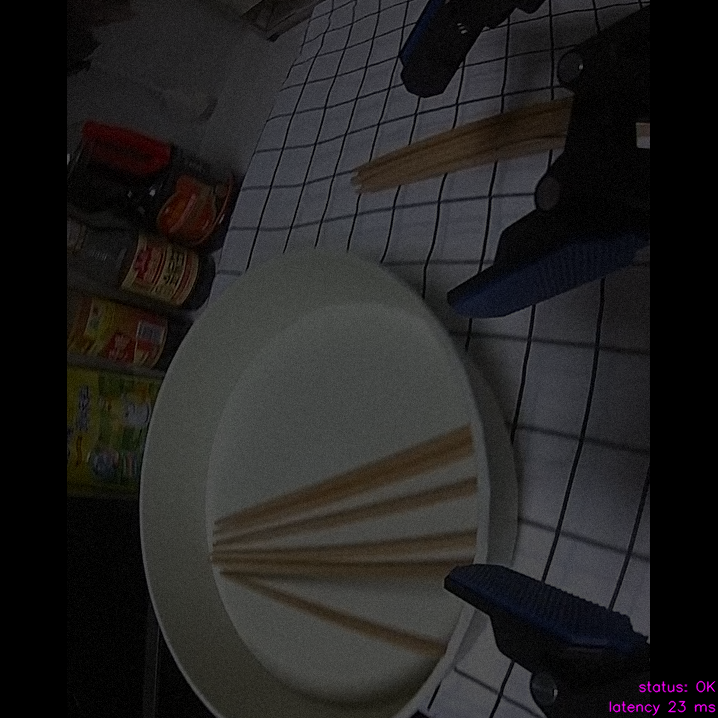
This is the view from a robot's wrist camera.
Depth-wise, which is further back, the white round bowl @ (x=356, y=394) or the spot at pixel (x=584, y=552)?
the white round bowl @ (x=356, y=394)
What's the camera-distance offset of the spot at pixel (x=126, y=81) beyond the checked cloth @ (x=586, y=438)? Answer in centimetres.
about 25.3 cm
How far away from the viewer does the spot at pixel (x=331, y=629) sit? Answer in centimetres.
about 25.2 cm
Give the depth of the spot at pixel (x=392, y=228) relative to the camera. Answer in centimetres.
about 33.3 cm
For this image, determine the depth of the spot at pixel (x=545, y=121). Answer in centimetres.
about 26.4 cm
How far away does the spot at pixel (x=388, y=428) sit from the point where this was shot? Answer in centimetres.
about 26.5 cm
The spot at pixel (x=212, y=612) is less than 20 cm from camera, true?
nope
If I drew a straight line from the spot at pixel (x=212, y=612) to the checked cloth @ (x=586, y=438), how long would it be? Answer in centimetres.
about 29.4 cm
